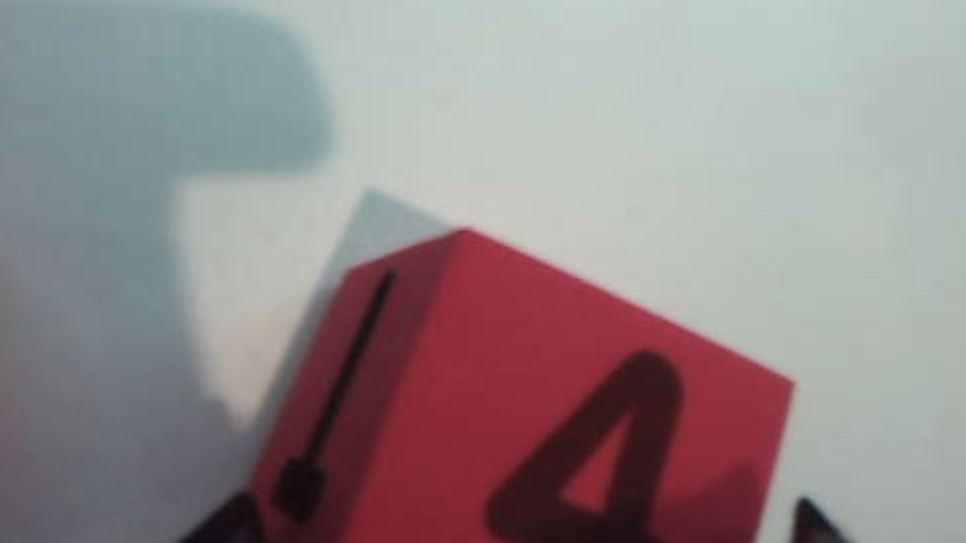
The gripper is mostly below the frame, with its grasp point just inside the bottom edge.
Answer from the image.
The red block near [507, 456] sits 1.0 cm from the gripper's fingertips.
